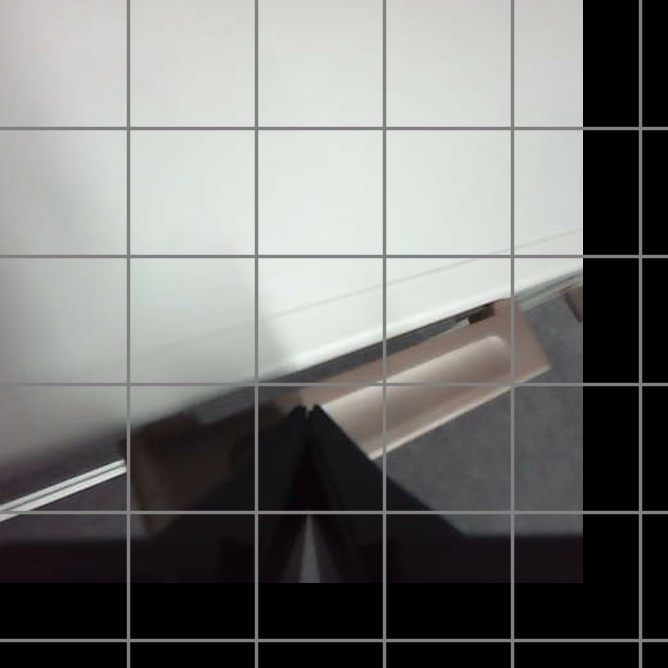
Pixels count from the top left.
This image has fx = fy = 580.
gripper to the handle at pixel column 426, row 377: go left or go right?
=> right
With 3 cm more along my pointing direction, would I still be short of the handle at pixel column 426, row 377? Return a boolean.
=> true
